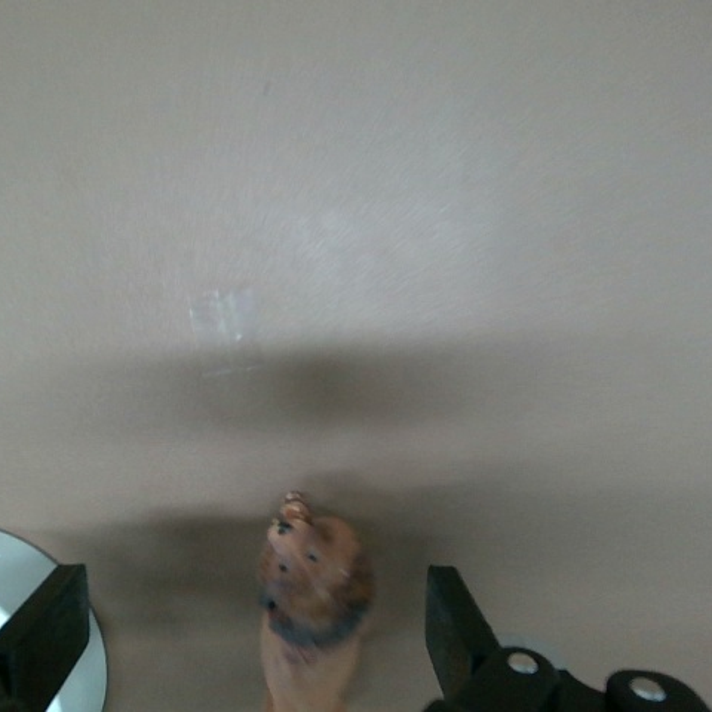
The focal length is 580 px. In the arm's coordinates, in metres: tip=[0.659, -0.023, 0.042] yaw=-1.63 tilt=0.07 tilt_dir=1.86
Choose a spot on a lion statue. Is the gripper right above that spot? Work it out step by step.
Lion statue: at (313, 585)
Where the gripper would land: (261, 570)
Error right in the picture ≈ 0.015 m
Error up in the picture ≈ -0.001 m
Picture right, in the arm's axes = (cos(yaw), sin(yaw)) = (cos(-1.63), sin(-1.63)) = (-0.059, -0.998)
Picture up, in the arm's axes = (-sin(yaw), cos(yaw)) = (0.998, -0.059)
Move = error right × picture right + error up × picture up = 0.015 × (-0.059, -0.998) + (-0.001) × (0.998, -0.059) = (-0.002, -0.015) m
Target = tip + move = (0.659, -0.023) + (-0.002, -0.015) = (0.657, -0.038) m
Length of the move = √((-0.002)² + (-0.015)²) = 0.015 m
Lined up (within 0.02 m)? 0.015 < 0.02, so yes
